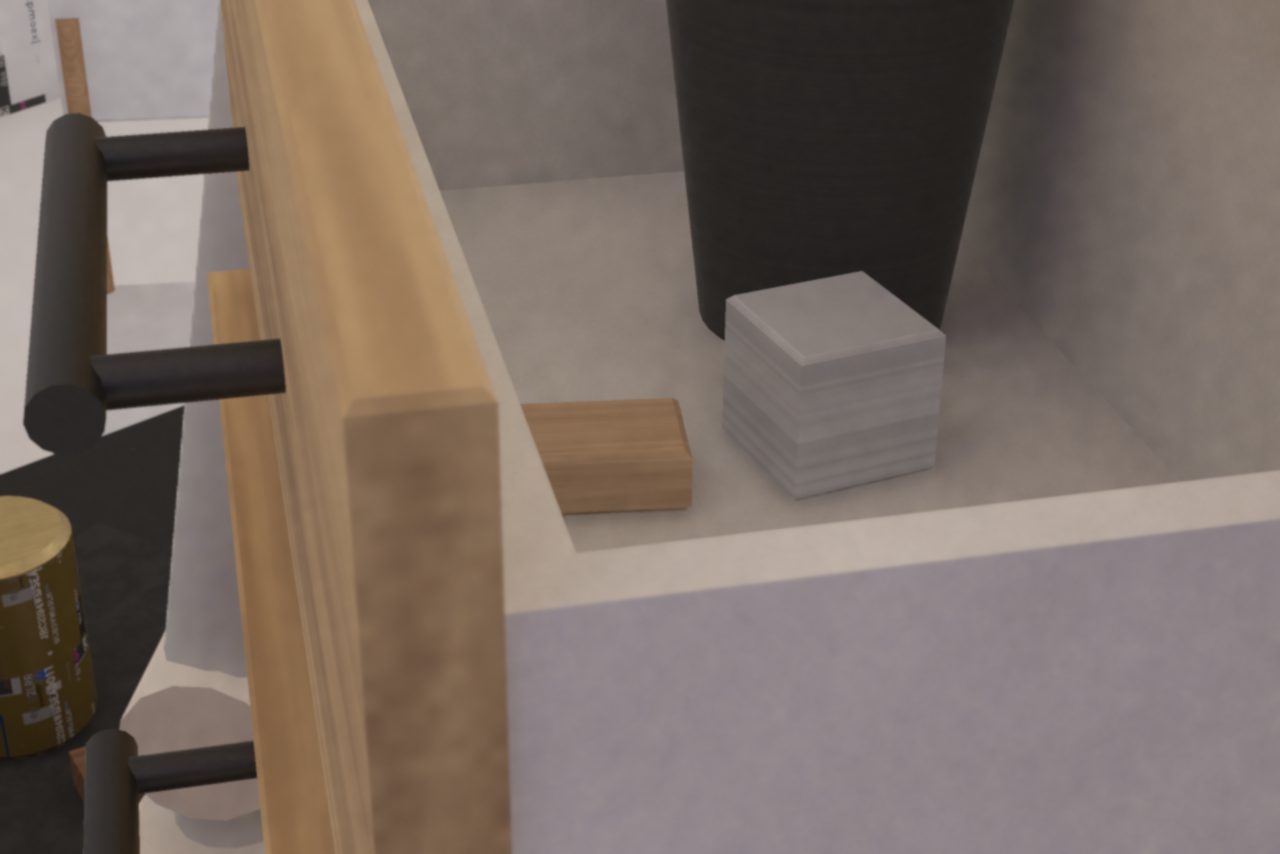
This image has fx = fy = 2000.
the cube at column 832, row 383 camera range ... 355 mm
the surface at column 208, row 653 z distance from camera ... 815 mm
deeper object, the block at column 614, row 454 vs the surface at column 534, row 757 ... the block at column 614, row 454
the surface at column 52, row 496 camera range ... 1194 mm
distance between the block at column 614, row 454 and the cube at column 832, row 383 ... 41 mm
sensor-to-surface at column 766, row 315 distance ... 365 mm
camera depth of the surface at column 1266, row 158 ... 331 mm
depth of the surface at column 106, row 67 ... 2437 mm
